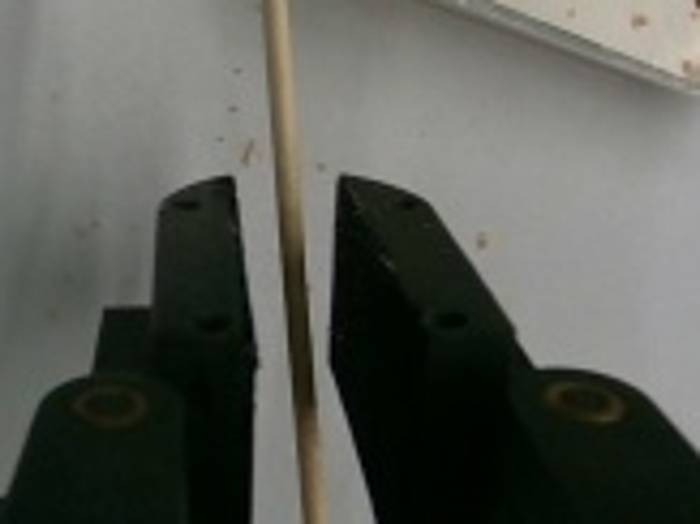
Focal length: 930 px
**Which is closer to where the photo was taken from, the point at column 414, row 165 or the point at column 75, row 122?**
point at column 75, row 122

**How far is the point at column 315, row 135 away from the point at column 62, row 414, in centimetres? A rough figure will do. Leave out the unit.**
8

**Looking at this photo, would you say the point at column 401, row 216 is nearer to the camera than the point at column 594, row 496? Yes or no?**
no

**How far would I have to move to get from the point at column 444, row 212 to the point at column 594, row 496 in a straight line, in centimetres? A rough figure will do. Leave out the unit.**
10

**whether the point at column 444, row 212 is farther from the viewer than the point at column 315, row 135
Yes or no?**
yes

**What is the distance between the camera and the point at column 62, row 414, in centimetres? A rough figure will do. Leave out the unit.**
6

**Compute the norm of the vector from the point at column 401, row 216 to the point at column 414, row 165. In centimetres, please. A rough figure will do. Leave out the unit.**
7

